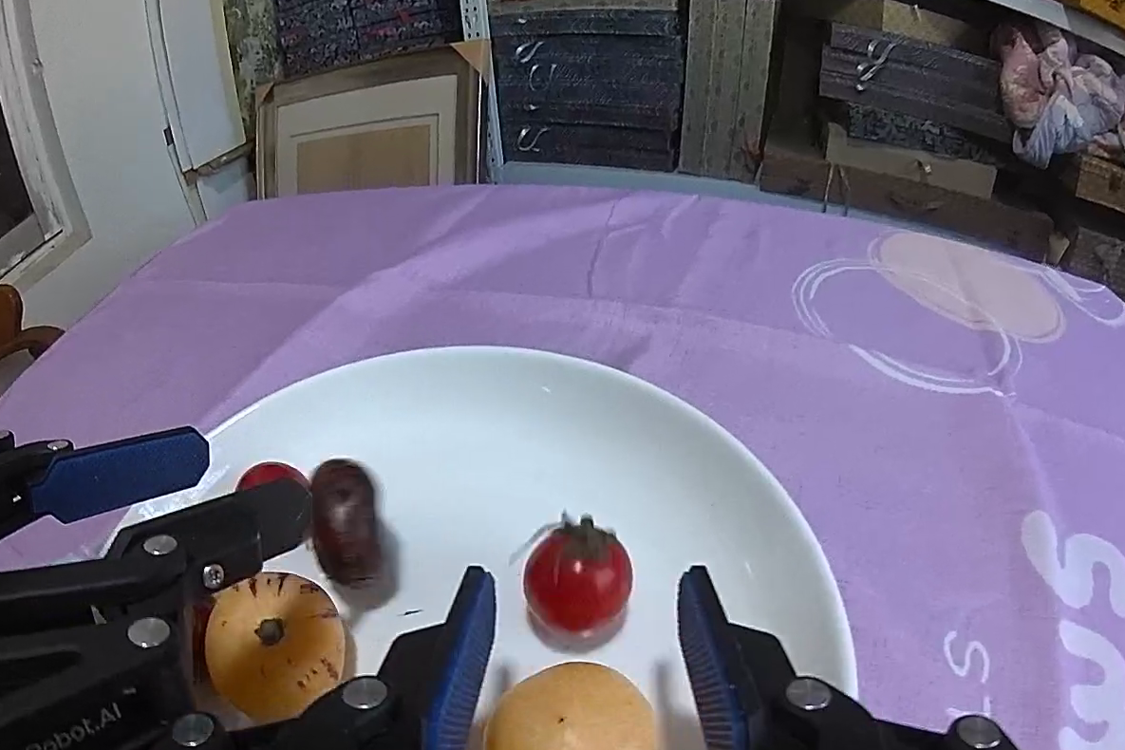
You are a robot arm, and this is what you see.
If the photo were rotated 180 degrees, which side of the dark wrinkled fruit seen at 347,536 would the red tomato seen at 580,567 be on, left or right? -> Left.
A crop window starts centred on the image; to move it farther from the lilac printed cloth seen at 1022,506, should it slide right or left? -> Left.
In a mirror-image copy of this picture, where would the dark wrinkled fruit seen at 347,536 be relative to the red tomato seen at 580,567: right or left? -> Right.
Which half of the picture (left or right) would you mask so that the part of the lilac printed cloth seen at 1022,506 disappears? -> Right.
